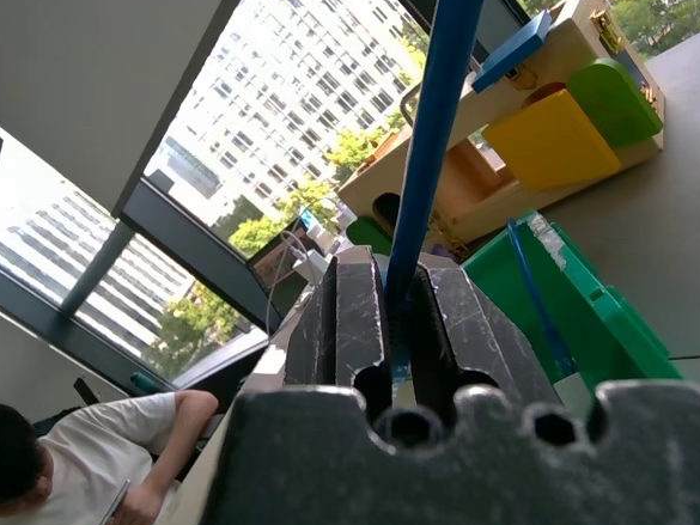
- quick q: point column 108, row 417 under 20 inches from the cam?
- No.
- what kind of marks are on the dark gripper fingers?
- They have light scratches and scuffs on their surface.
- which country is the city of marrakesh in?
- morocco
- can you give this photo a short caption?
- A gripper holds a blue rod near a green bin and a wooden box with colorful doors.
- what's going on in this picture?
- A dark gripper is holding a blue stick in a room with big windows, with a green container and a wooden box with colored flaps nearby and a person in a white shirt off to the side.
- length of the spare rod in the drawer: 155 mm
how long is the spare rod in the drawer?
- The spare rod in the drawer is 155 mm long.
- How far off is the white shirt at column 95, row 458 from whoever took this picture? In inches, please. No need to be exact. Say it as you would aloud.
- Forty-three inches.
